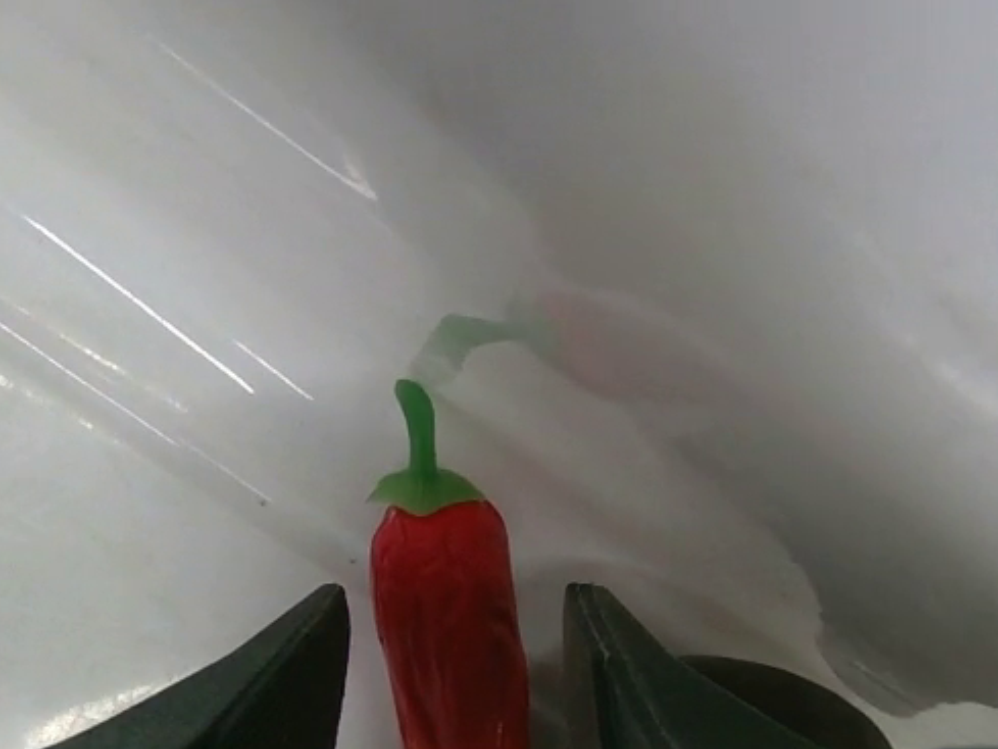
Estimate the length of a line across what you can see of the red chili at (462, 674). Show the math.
True size ≈ 2.3 cm
Opposite edges: (393, 682), (524, 667)
Apparent size = √((524 - 393)² + (682 - 667)²) = 132 px
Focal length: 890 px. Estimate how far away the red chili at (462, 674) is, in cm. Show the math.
Depth = focal length × true size / apparent size = 890 × 2.3 / 132 = 15.5 cm
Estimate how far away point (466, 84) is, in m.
0.161
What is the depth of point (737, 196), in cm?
17.5
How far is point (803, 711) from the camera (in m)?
0.149
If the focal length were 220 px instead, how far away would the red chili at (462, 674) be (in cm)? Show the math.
Depth = focal length × true size / apparent size = 220 × 2.3 / 132 = 3.8 cm
